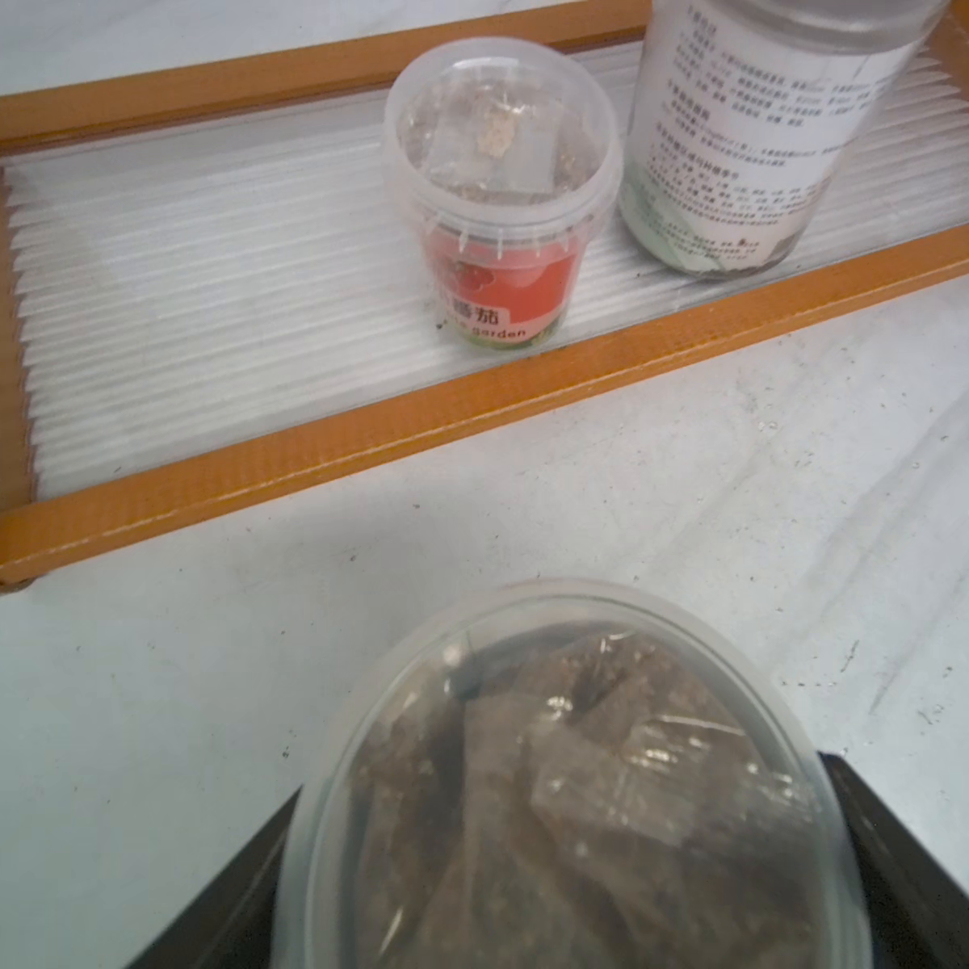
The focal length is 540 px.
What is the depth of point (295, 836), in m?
0.077
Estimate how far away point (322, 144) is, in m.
0.239
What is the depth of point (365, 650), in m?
0.180
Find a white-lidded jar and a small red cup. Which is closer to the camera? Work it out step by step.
White-lidded jar: at (743, 142), depth ≈ 17.1 cm
Small red cup: at (504, 203), depth ≈ 14.9 cm
Compare the depths: 14.9 < 17.1
Closer: small red cup
